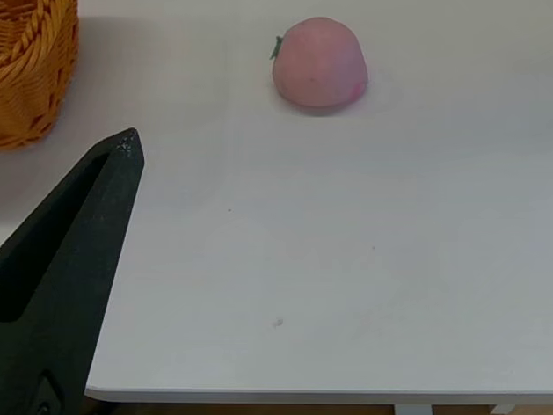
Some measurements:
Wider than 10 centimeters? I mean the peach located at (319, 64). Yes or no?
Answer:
no
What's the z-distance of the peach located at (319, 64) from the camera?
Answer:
387 millimeters
